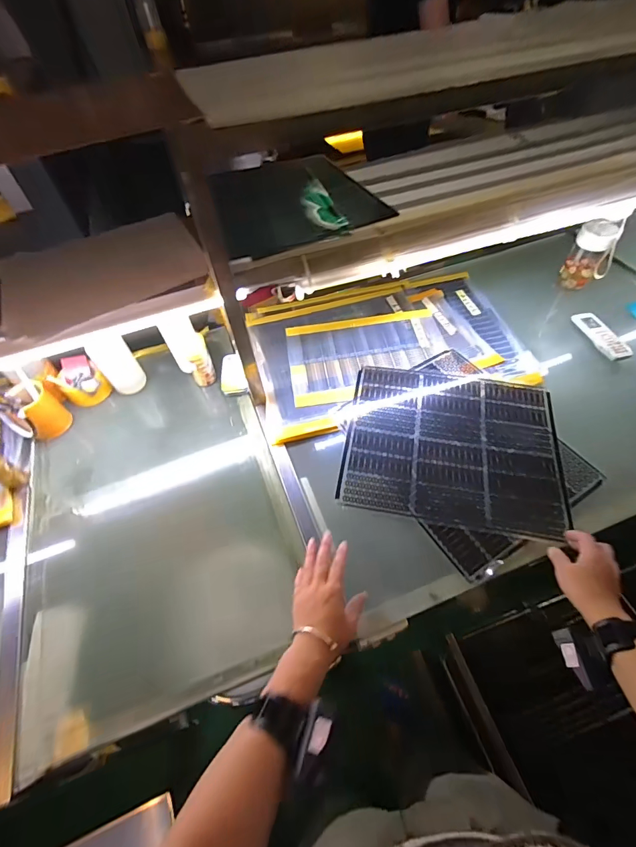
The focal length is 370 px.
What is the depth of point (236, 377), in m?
0.880
